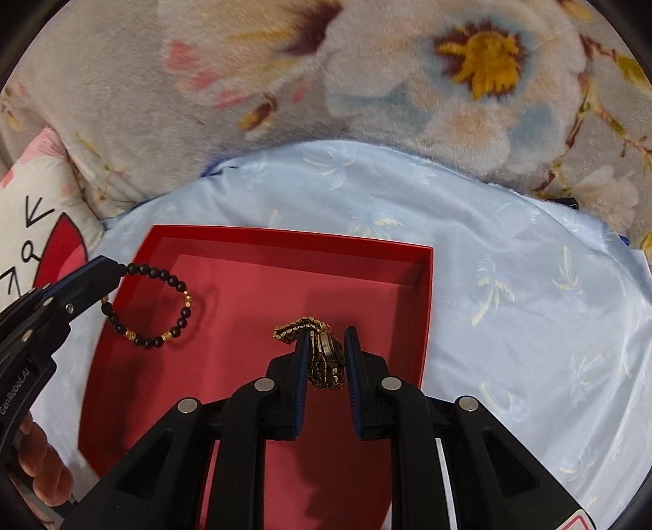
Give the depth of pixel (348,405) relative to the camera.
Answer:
Close to 6 inches.
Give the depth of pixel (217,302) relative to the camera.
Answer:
Close to 8 inches.
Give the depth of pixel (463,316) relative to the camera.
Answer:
Close to 6 inches.
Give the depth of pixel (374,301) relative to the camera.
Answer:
Close to 7 inches.
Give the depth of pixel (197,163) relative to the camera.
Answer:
Close to 10 inches.
